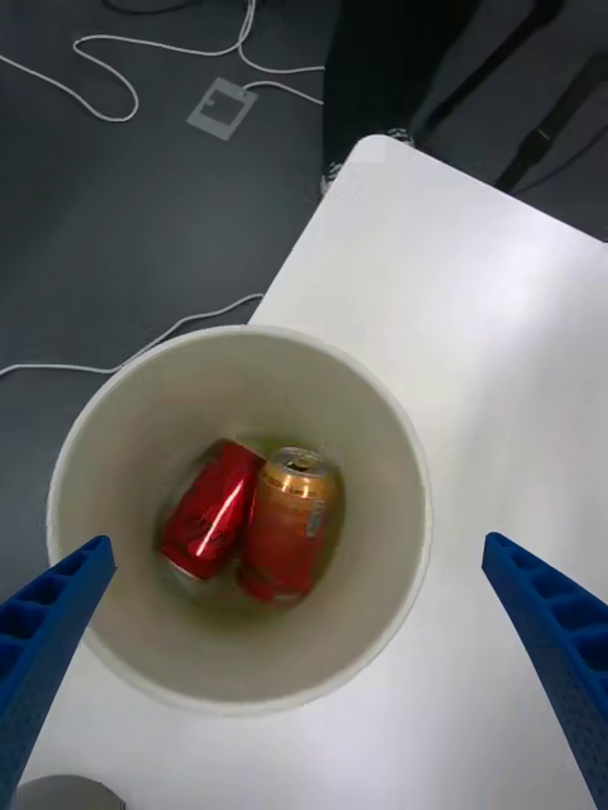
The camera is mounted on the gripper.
<question>What's the actual width across the green bin seen at 241,518? (Unit: millimeters) A rough figure will do. Return JSON.</question>
<answer>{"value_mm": 203}</answer>
<question>Compute the norm of the vector from the green bin seen at 241,518 to the can seen at 288,522. (Unit: millimeters) A rough figure will do. Return JSON.</question>
<answer>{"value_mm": 52}</answer>
